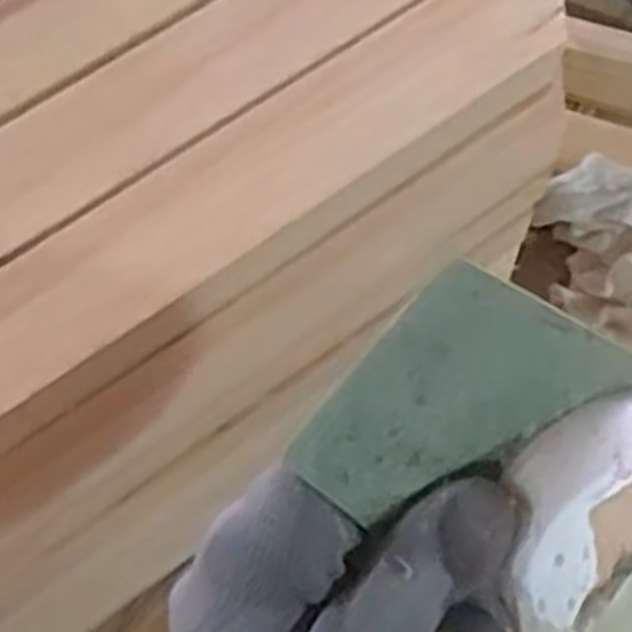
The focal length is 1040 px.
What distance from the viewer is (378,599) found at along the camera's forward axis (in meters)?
0.248

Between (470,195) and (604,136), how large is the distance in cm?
26.8

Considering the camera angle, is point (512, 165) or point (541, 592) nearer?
point (541, 592)

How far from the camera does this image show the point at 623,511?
238mm

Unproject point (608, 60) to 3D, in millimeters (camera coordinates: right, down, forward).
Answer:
(214, -187, 742)

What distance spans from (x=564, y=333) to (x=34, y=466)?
0.235 metres

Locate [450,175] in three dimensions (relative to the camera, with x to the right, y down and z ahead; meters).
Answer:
(0.061, -0.063, 0.465)

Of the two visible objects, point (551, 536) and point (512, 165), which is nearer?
point (551, 536)

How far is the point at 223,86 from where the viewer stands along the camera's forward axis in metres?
0.422

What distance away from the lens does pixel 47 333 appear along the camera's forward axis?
372 millimetres

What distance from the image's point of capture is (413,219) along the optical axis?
1.565ft

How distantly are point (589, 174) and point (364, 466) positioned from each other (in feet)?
1.614

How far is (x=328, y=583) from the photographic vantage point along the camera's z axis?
0.254m

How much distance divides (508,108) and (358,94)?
74 millimetres

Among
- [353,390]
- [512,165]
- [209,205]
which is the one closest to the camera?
[353,390]

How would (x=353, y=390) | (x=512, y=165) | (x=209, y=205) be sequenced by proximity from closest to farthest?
(x=353, y=390) < (x=209, y=205) < (x=512, y=165)

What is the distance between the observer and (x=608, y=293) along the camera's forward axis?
0.665 meters

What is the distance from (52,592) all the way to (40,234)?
8.15 inches

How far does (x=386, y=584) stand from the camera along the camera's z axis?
0.249 m

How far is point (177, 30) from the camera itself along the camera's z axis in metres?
0.439

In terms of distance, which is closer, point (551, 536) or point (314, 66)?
point (551, 536)

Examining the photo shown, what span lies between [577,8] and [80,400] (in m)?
0.604

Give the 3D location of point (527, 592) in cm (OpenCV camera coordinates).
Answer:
(5.1, 6.6, 25.1)
